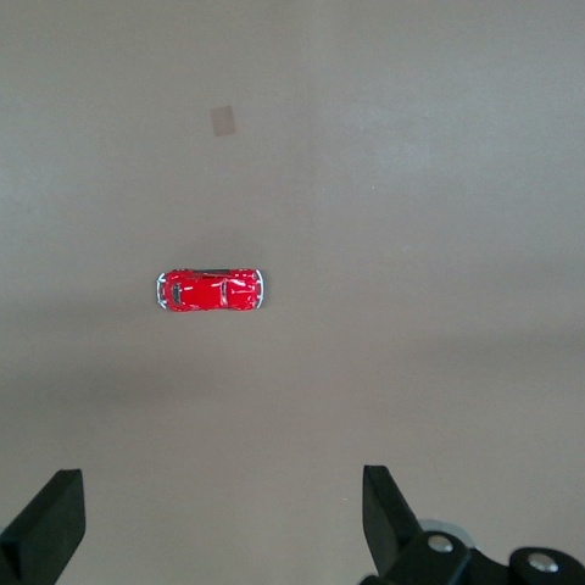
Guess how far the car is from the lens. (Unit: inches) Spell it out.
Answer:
Twenty inches.
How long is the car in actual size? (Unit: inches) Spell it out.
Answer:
Five inches.
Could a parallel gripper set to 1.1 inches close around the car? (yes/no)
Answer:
No.
